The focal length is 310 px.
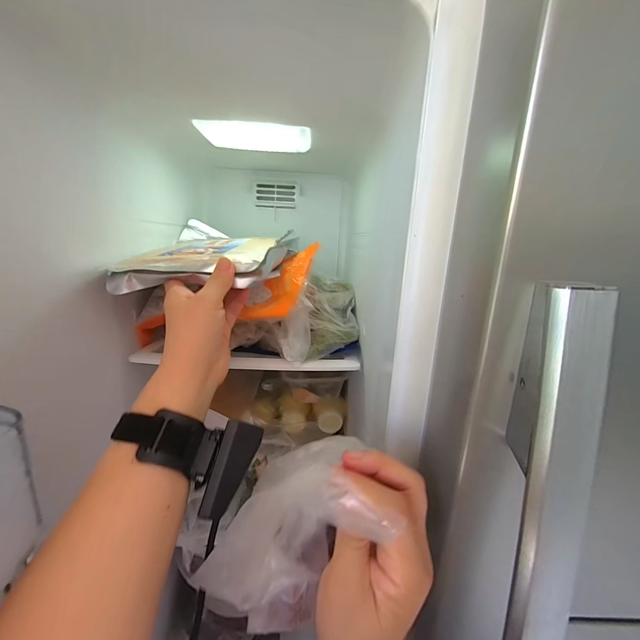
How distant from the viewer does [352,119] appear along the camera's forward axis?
354 mm

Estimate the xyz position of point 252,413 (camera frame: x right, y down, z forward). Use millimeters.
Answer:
(-111, 153, 499)

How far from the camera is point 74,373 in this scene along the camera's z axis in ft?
1.053

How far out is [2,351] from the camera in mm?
257

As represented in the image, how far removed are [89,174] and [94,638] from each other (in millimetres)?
390

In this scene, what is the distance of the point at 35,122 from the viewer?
254mm

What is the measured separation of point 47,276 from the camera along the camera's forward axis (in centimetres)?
28.8

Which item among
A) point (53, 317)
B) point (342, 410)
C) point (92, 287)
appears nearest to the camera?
point (53, 317)

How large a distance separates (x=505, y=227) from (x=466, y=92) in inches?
4.32

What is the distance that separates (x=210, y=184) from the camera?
1.955 feet

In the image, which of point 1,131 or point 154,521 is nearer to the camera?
point 154,521

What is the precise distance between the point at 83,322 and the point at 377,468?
0.329 m

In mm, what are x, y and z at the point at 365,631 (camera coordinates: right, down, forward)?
(25, 169, 166)

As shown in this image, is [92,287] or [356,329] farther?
[356,329]

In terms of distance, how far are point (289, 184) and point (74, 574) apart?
0.607 metres

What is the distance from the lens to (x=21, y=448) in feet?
0.505

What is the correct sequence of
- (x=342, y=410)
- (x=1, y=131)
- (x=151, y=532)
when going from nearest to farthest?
(x=151, y=532) → (x=1, y=131) → (x=342, y=410)

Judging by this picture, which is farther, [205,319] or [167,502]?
[205,319]

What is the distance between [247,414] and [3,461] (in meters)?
0.361

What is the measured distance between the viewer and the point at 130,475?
0.624 ft

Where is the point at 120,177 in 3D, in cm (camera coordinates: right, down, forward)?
(-25.2, -18.1, 38.6)

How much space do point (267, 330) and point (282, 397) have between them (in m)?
0.182

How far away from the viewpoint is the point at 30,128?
252 mm
